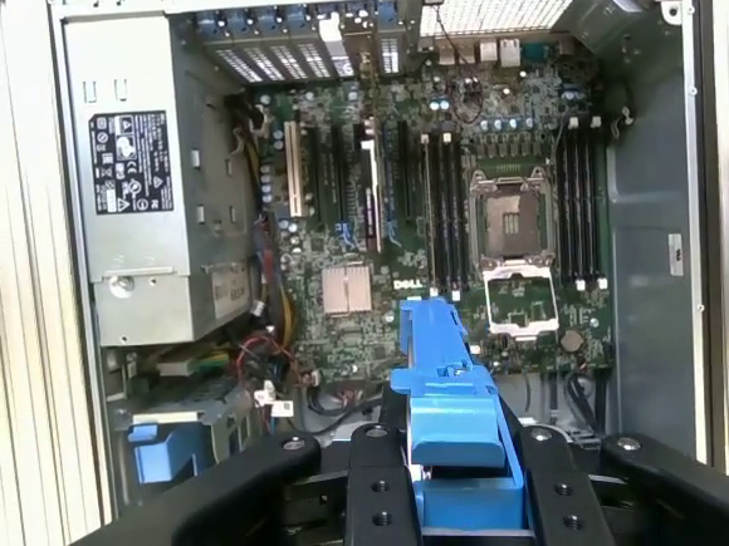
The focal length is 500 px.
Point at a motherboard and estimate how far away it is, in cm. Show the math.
Location: (450, 182)
Endpoints: (275, 228), (605, 206)
Size in the image = sqrt((605 - 275)^2 + (228 - 206)^2) = 331 px
Physical size ≈ 31.0 cm
Distance from the camera = focal length * physical size / size in the image = 500 * 31.0 / 331 = 46.8 cm
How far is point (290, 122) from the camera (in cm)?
46.3
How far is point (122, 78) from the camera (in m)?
0.316
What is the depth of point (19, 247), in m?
0.499
